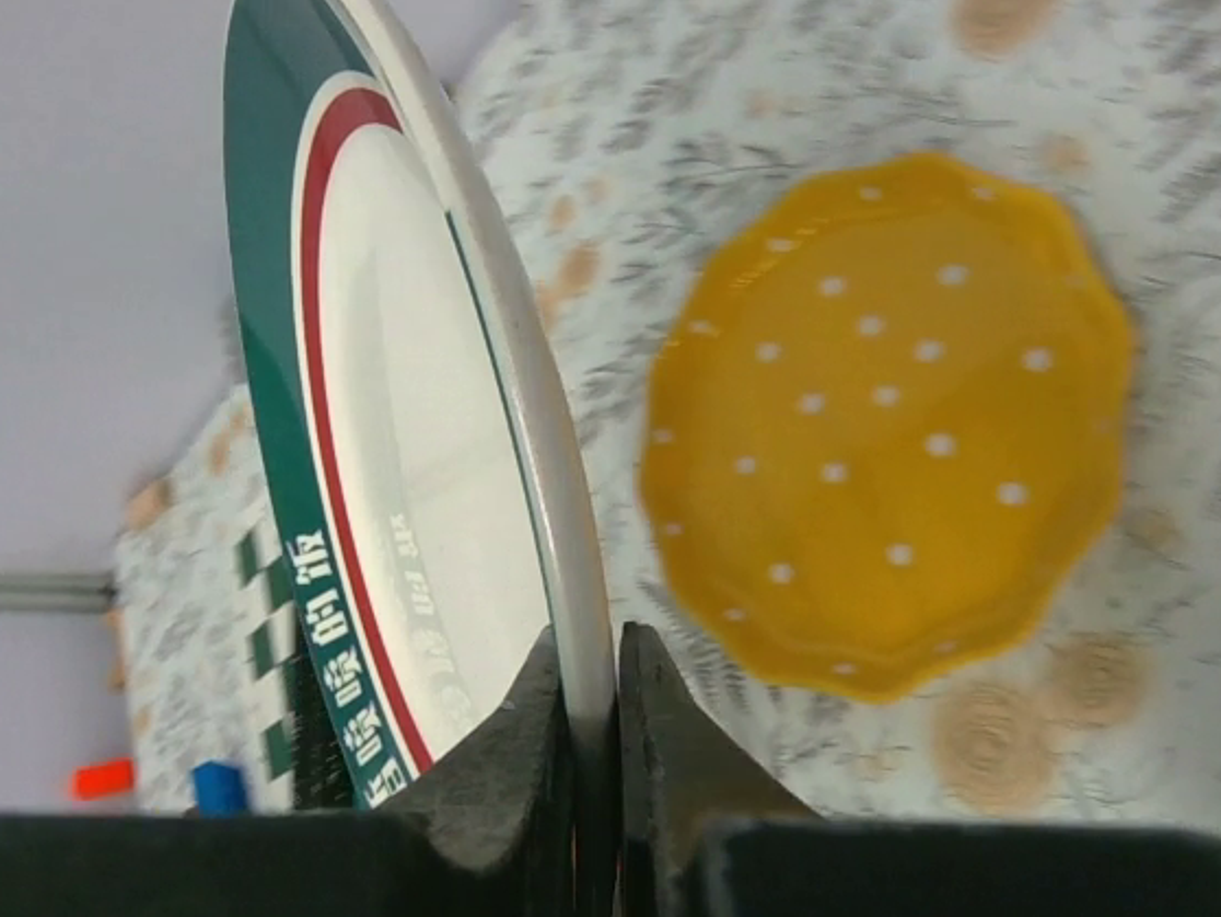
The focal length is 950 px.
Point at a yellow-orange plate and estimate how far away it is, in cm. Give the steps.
Position in the image: (889, 377)
Endpoints: (855, 697), (916, 155)
Size in the image = √((916 − 855)² + (697 − 155)²) = 545 px
Actual size ≈ 19.2 cm
Distance = focal length × actual size ÷ size in the image = 950 × 19.2 ÷ 545 = 33.5 cm
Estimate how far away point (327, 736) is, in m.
0.559
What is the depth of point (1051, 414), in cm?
30.3
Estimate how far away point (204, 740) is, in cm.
74.2
